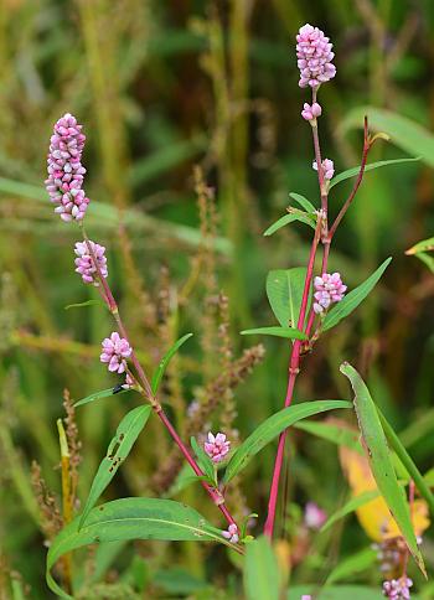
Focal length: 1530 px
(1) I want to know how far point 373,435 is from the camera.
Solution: Point 373,435 is at a depth of 14.7 in.
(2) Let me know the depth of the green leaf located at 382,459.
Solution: Looking through the camera, the green leaf located at 382,459 is about 14.7 in away.
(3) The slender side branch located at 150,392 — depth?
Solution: The camera sees the slender side branch located at 150,392 at a depth of 14.9 in.
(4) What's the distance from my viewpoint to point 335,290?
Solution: The distance between the camera and point 335,290 comes out to 14.7 in.
